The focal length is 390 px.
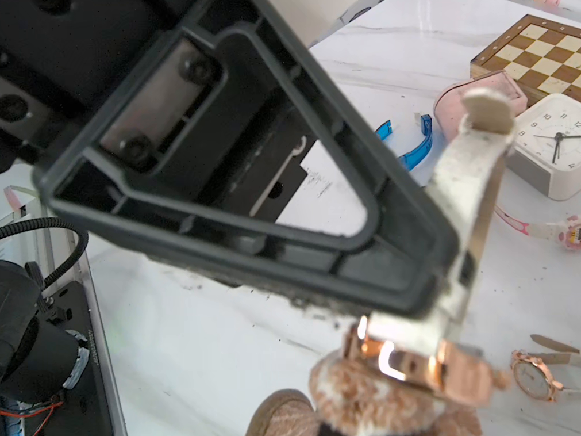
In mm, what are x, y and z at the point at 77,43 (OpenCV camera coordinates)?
(-41, -32, 82)

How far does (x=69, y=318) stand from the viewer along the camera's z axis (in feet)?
1.610

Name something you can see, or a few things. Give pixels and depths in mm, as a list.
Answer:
- spare watch [559,373]: 273 mm

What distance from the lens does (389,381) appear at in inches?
2.99

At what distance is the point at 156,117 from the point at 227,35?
2.2cm

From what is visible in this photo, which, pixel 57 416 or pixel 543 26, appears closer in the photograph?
pixel 57 416

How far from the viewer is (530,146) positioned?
13.81 inches

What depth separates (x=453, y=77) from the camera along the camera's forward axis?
1.625 feet

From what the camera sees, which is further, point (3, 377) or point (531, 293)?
point (3, 377)

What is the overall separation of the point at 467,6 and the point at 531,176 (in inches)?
14.50

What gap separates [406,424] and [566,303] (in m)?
0.306

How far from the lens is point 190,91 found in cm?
8.6

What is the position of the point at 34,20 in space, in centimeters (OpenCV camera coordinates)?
(-4.6, -3.4, 7.7)

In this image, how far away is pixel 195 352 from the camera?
0.410 meters

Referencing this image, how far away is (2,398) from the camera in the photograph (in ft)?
1.507

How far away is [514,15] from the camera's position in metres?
0.525

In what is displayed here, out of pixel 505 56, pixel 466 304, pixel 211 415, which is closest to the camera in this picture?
pixel 466 304
